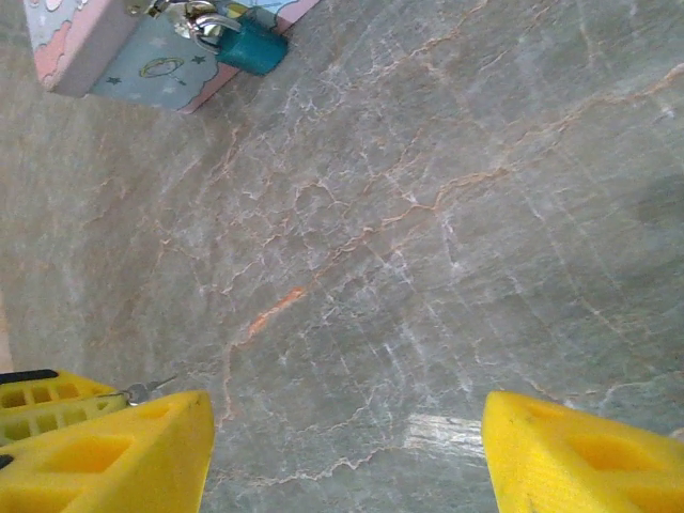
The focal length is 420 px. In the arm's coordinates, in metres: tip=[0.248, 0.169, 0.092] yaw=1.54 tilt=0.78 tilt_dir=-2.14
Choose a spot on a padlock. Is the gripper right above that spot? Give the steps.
Padlock: pixel (251, 48)
Going straight down, the gripper lands at: (485, 335)
Gap right in the image ≈ -0.103 m
Gap up in the image ≈ 0.121 m
Image right, in the arm's axes = (cos(yaw), sin(yaw)) = (cos(1.54), sin(1.54)) = (0.031, 1.000)
Image up, in the arm's axes = (-sin(yaw), cos(yaw)) = (-1.000, 0.031)
Move = gap right * image right + gap up * image up = -0.103 * (0.031, 1.000) + 0.121 * (-1.000, 0.031) = (-0.124, -0.099) m
Goal = tip + move = (0.248, 0.169) + (-0.124, -0.099) = (0.124, 0.070) m
Distance to move = sqrt((-0.124)^2 + (-0.099)^2) = 0.159 m
Lined up (within 0.02 m)? 0.159 >= 0.02, so no
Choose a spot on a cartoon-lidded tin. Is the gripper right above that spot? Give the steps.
Cartoon-lidded tin: pixel (118, 53)
Going straight down, the gripper lands at: (485, 335)
Gap right in the image ≈ -0.144 m
Gap up in the image ≈ 0.118 m
Image right, in the arm's axes = (cos(yaw), sin(yaw)) = (cos(1.54), sin(1.54)) = (0.031, 1.000)
Image up, in the arm's axes = (-sin(yaw), cos(yaw)) = (-1.000, 0.031)
Move = gap right * image right + gap up * image up = -0.144 * (0.031, 1.000) + 0.118 * (-1.000, 0.031) = (-0.122, -0.140) m
Goal = tip + move = (0.248, 0.169) + (-0.122, -0.140) = (0.126, 0.029) m
Distance to move = sqrt((-0.122)^2 + (-0.140)^2) = 0.186 m
Lined up (within 0.02 m)? 0.186 >= 0.02, so no
